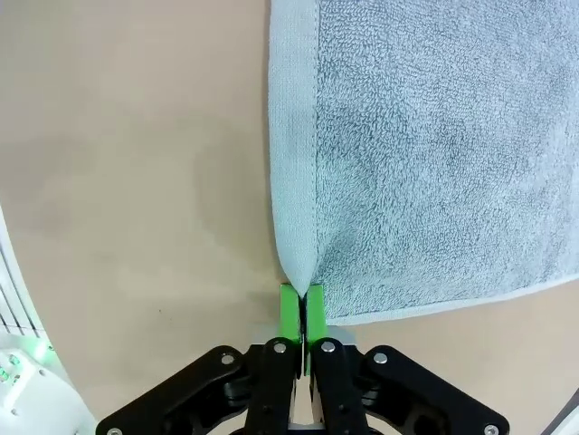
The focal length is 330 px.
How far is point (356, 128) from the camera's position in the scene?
0.417 feet

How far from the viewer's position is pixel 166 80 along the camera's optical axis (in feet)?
0.37

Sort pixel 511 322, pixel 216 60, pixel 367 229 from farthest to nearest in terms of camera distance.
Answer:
pixel 511 322
pixel 367 229
pixel 216 60

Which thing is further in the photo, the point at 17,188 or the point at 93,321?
the point at 93,321

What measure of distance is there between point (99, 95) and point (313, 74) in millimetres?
87

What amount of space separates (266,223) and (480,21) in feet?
0.45

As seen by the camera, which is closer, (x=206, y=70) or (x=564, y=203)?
(x=206, y=70)

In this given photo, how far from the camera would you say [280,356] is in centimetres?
9.9

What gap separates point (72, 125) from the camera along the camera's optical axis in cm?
11.2

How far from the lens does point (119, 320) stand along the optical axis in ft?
0.50

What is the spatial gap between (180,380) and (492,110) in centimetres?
16.9

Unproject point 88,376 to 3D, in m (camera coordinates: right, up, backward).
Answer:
(-0.133, -0.099, -0.170)

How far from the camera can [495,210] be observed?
0.493ft

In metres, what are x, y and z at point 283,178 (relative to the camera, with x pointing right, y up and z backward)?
(-0.003, 0.019, -0.132)

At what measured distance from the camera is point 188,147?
0.404ft

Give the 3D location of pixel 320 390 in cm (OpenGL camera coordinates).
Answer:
(0.8, -4.6, -8.5)

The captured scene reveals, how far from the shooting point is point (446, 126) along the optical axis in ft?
0.43

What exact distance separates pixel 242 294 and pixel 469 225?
0.12m

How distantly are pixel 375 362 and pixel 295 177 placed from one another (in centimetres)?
7.7

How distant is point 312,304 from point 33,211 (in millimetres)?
140

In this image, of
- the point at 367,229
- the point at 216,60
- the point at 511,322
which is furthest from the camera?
the point at 511,322

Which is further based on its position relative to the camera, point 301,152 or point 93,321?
point 93,321

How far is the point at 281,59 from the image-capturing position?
113 millimetres
